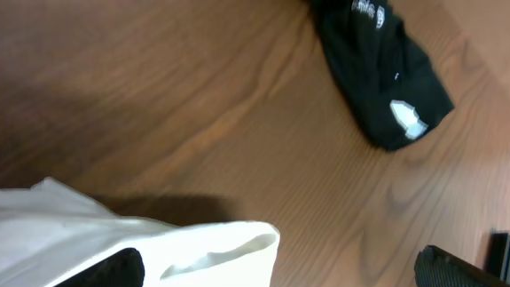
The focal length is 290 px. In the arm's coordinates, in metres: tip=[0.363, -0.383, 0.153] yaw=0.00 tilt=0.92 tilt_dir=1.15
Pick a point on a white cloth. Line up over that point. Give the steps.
White cloth: pixel (49, 245)
Where the gripper would land: (190, 264)
Offset right in the picture ≈ -0.083 m
Offset up in the picture ≈ 0.009 m
Picture right, in the arm's axes = (cos(yaw), sin(yaw)) = (cos(0.00), sin(0.00)) = (1.000, 0.000)
Picture up, in the arm's axes = (-sin(yaw), cos(yaw)) = (0.000, 1.000)
Move = offset right · picture right + offset up · picture up = -0.083 · (1.000, 0.000) + 0.009 · (0.000, 1.000) = (-0.083, 0.009) m
New position = tip + move = (0.363, -0.383) + (-0.083, 0.009) = (0.280, -0.374) m
Distance to move = √((-0.083)² + 0.009²) = 0.083 m
Lined up to begin with (within 0.02 m)? 0.083 ≥ 0.02, so no
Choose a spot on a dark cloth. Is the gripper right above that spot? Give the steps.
Dark cloth: pixel (386, 78)
Where the gripper would land: (190, 264)
Offset right in the picture ≈ 0.231 m
Offset up in the picture ≈ 0.238 m
Picture right, in the arm's axes = (cos(yaw), sin(yaw)) = (cos(0.00), sin(0.00)) = (1.000, 0.000)
Picture up, in the arm's axes = (-sin(yaw), cos(yaw)) = (0.000, 1.000)
Move = offset right · picture right + offset up · picture up = 0.231 · (1.000, 0.000) + 0.238 · (0.000, 1.000) = (0.231, 0.238) m
New position = tip + move = (0.363, -0.383) + (0.231, 0.238) = (0.594, -0.145) m
Distance to move = √(0.231² + 0.238²) = 0.332 m
Lined up (within 0.02 m)? 0.332 ≥ 0.02, so no
